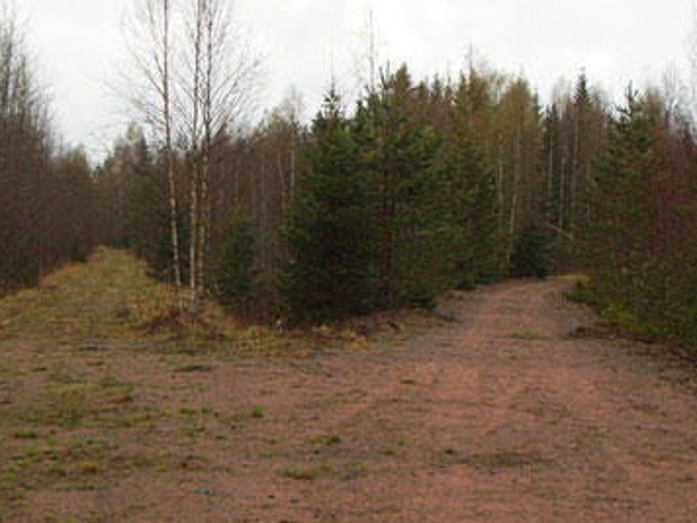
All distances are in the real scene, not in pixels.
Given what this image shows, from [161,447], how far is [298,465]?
1479mm

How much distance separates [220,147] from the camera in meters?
23.4

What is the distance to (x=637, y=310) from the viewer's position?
84.8 ft

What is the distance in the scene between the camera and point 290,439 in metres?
9.73

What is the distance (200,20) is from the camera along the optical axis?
22.3 m

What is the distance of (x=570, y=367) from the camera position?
16.5 metres

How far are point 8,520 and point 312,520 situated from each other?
2.13m

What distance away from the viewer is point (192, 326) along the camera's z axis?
20.5m

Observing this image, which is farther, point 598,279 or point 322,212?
point 598,279

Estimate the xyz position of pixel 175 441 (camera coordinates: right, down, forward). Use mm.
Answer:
(-1729, 1774, 9489)

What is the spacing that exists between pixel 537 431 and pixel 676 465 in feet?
5.94

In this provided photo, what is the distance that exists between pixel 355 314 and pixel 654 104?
2635 centimetres

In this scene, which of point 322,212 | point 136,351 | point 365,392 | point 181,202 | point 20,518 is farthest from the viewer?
point 181,202

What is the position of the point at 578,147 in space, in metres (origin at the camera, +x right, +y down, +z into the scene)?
(15.29, -7.65, 63.57)

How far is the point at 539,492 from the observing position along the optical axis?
299 inches

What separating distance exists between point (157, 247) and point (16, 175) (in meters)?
5.80

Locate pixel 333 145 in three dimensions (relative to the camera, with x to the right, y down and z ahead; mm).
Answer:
(-352, -2684, 21726)

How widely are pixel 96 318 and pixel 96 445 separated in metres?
16.6

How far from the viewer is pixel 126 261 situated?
64275 millimetres

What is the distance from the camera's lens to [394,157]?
24.2 metres

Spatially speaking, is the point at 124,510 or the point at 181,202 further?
the point at 181,202

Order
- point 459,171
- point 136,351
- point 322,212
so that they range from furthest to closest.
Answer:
point 459,171, point 322,212, point 136,351

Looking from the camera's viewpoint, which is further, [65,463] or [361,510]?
[65,463]
